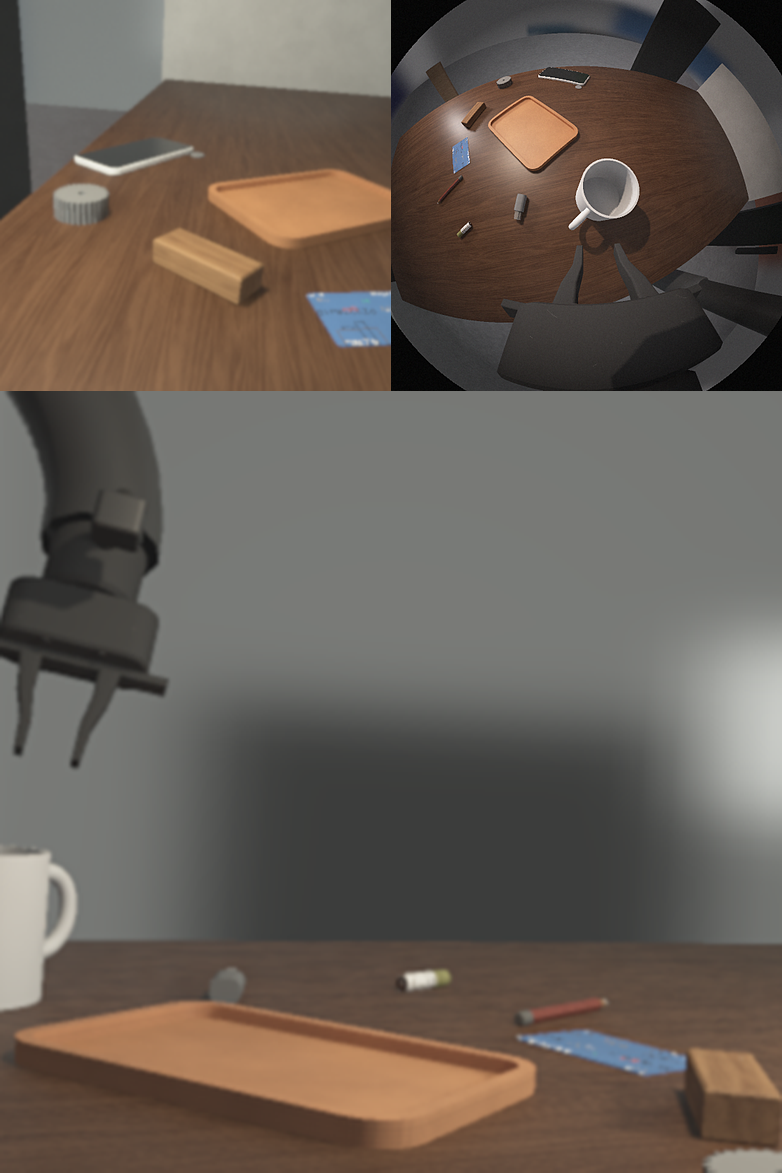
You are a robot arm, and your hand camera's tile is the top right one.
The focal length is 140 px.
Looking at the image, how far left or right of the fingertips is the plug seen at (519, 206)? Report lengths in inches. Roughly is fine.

5 inches to the left

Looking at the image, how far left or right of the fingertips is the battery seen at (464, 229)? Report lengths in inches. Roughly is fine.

10 inches to the left

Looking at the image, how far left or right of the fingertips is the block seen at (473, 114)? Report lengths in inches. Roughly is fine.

12 inches to the left

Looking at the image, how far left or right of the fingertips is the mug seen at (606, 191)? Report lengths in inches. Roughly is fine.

1 inch to the right

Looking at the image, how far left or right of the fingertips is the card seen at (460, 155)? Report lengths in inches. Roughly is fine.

12 inches to the left

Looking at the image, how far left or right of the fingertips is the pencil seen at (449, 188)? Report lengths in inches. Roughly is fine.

12 inches to the left

